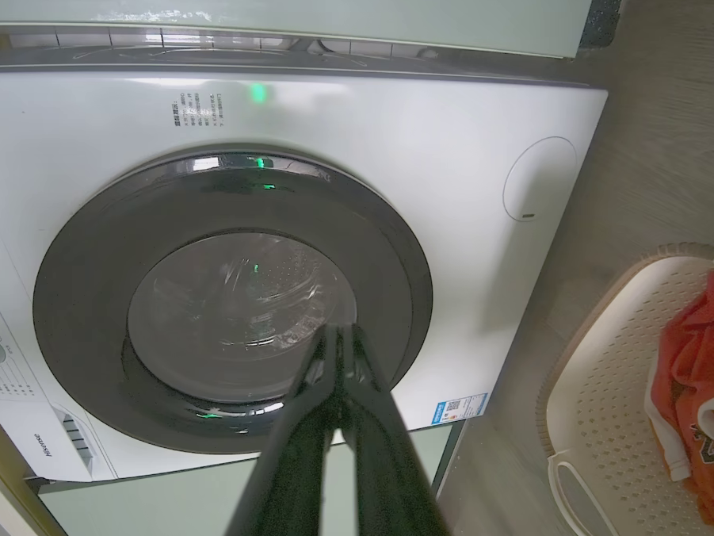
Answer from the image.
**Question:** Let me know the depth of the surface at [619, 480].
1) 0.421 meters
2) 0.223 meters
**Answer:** 1

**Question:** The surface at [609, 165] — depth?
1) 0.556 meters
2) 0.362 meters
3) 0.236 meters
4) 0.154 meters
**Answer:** 1

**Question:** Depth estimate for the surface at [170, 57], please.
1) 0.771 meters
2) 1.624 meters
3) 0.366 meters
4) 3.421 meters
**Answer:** 3

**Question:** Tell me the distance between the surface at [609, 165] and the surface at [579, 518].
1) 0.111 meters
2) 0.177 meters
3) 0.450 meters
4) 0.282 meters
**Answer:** 3

